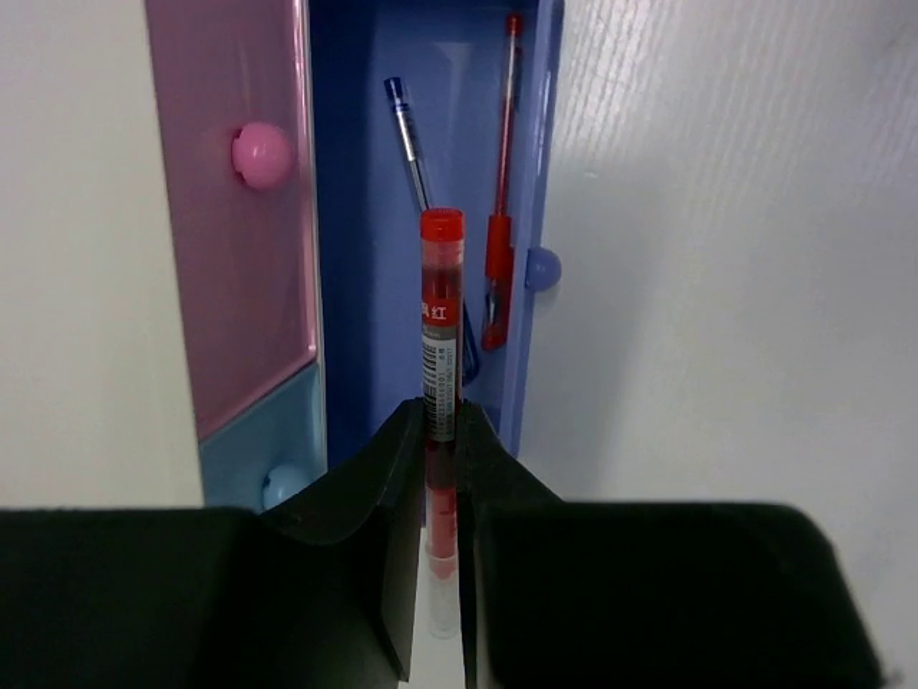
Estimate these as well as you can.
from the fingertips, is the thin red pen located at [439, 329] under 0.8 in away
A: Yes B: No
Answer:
B
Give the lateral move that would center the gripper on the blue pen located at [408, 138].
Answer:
Left by 0.7 in
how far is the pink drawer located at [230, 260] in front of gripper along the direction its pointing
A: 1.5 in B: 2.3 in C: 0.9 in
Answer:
A
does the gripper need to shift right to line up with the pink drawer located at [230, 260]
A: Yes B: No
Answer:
B
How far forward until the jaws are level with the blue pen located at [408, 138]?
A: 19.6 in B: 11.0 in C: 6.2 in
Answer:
C
